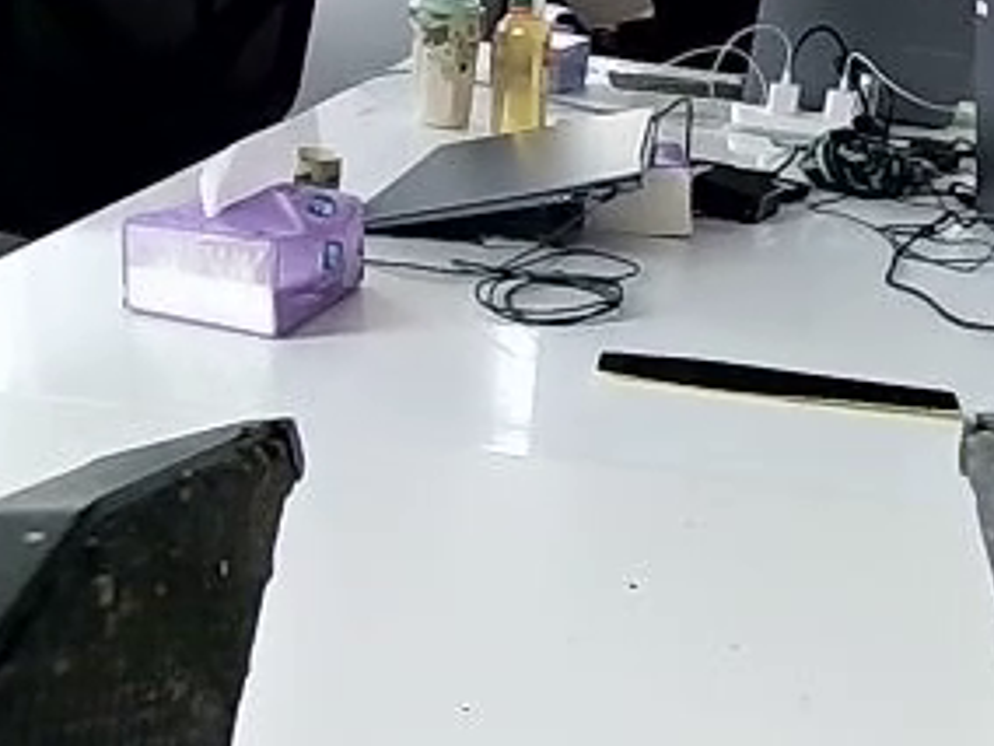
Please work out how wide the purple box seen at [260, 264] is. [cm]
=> ~7.4 cm.
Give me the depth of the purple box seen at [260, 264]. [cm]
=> ~58.7 cm.
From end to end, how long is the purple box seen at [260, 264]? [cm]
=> ~13.7 cm.
